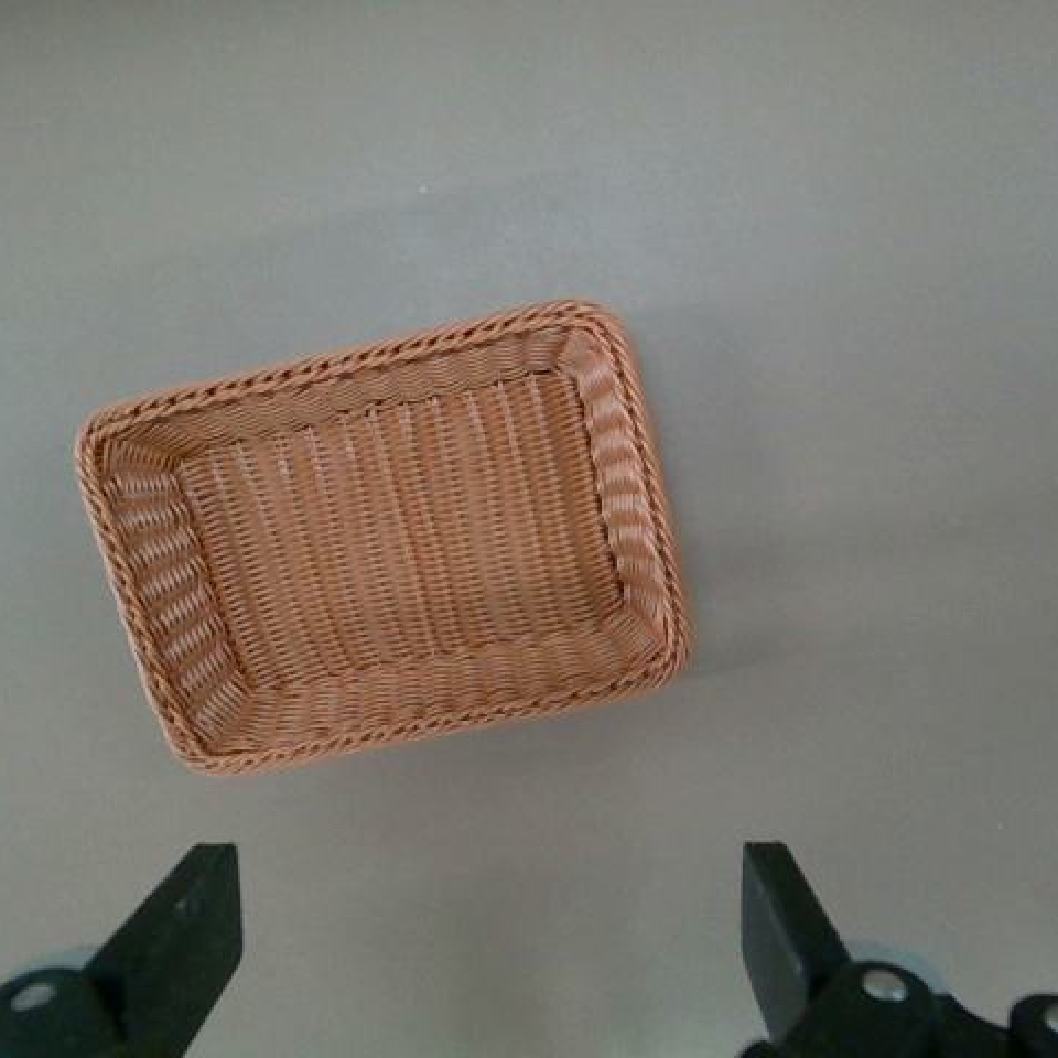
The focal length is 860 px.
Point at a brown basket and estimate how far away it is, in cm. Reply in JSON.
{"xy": [404, 538], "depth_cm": 58.0}
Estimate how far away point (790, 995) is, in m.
0.119
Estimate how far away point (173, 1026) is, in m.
0.124
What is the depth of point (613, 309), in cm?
55.5
